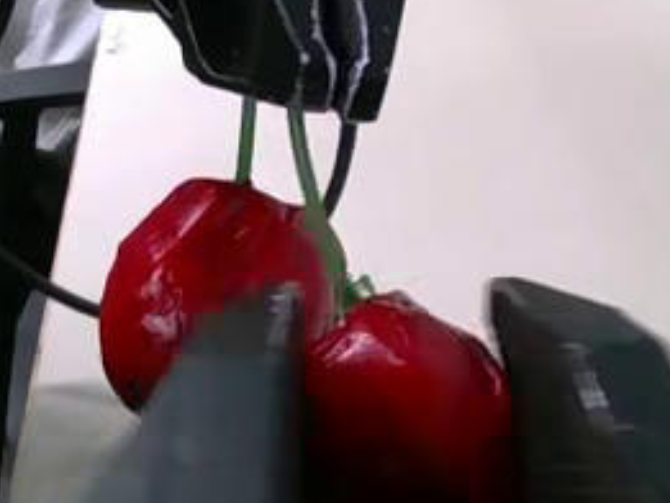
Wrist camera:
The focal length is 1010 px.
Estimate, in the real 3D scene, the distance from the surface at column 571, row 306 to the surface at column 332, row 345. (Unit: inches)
around 0.8 in

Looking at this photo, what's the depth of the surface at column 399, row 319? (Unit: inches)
around 3.5 in

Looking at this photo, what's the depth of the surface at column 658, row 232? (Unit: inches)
around 16.2 in

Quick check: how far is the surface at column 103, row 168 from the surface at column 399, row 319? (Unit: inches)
around 17.3 in

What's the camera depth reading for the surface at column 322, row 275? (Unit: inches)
around 4.4 in

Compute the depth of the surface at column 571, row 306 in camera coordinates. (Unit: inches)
around 3.5 in

